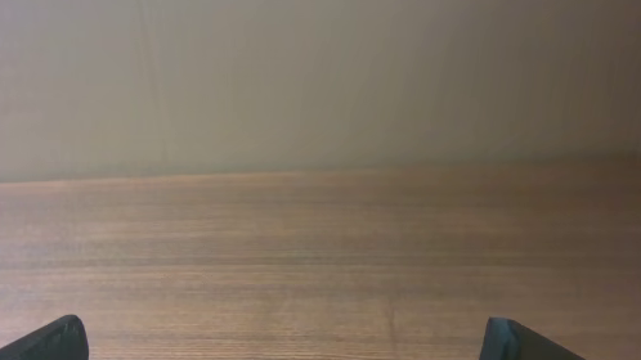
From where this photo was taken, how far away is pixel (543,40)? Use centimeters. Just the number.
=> 57.2
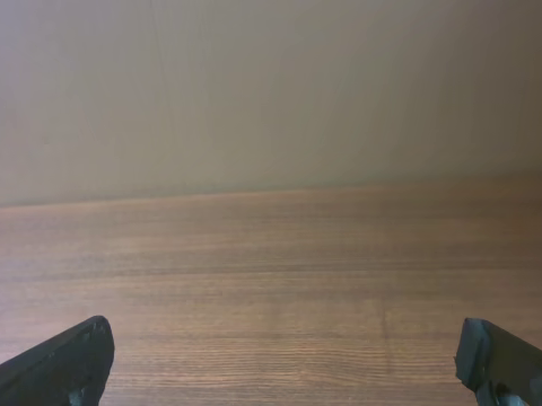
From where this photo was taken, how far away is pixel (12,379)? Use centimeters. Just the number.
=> 6.4
